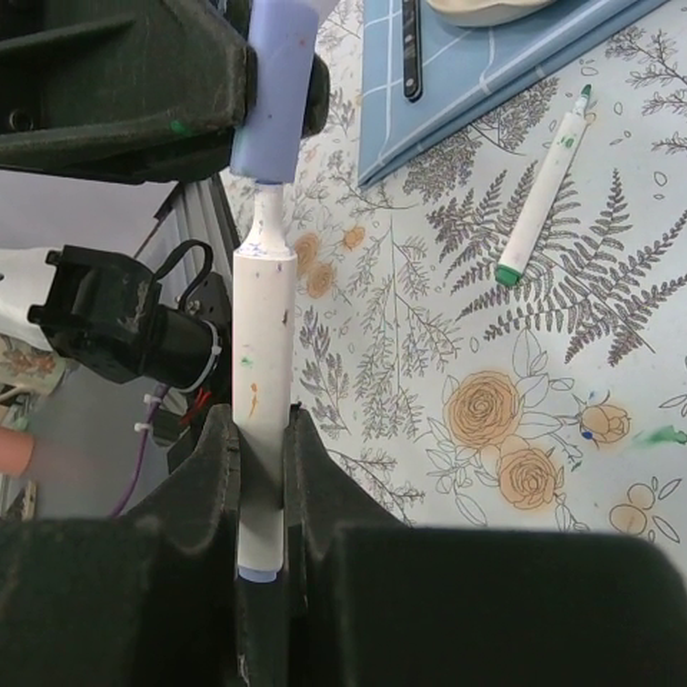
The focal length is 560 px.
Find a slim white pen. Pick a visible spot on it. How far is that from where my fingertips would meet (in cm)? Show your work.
Where the fingertips would meet: pixel (267, 422), depth ≈ 14.9 cm
Slim white pen: pixel (515, 258), depth ≈ 27.9 cm
Forward = object depth - fingertip depth = 27.9 - 14.9 = 13.0 cm
Right of the fingertips ≈ 12.3 cm
Down from the fingertips ≈ -6.5 cm
Straight-line distance = sqrt(forward^2 + right^2 + down^2) = sqrt(13.0^2 + 12.3^2 + (-6.5)^2) = 19.0 cm
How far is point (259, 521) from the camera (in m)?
0.128
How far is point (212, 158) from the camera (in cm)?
13.4
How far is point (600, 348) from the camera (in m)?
0.240
